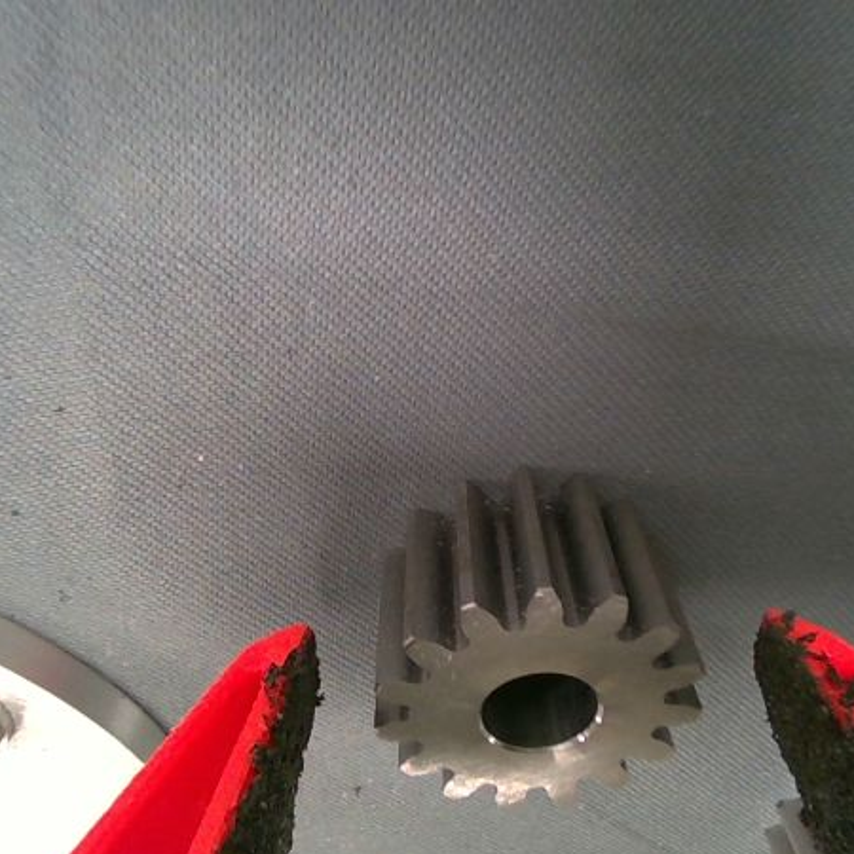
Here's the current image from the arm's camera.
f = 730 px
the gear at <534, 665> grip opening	3.8 cm
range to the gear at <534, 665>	8.3 cm
